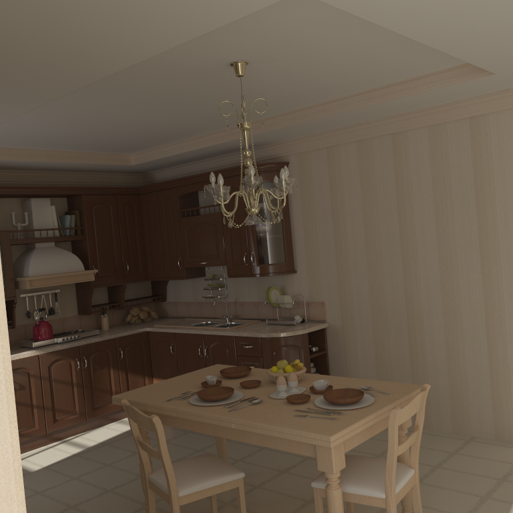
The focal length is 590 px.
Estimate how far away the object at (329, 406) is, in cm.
296.8
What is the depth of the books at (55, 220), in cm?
584.4
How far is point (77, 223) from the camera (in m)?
5.994
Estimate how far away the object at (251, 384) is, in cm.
345.4
